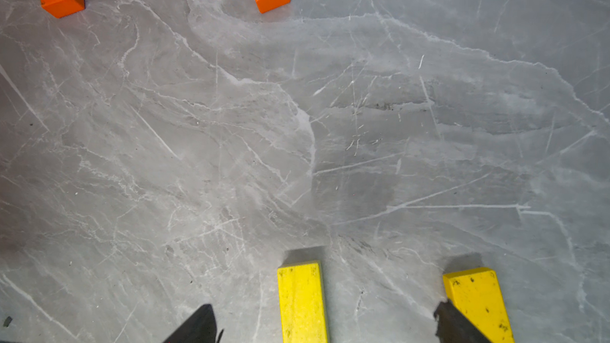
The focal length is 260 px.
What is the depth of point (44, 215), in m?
0.21
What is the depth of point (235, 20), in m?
0.23
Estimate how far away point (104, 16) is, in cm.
24.4
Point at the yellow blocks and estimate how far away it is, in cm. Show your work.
Location: (304, 325)
Opposite edges: (282, 330), (327, 326)
Size in pixels = sqrt((327 - 282)^2 + (330 - 326)^2) = 45 px
Physical size: about 3.0 cm
Distance = focal length * physical size / size in pixels = 260 * 3.0 / 45 = 17.3 cm
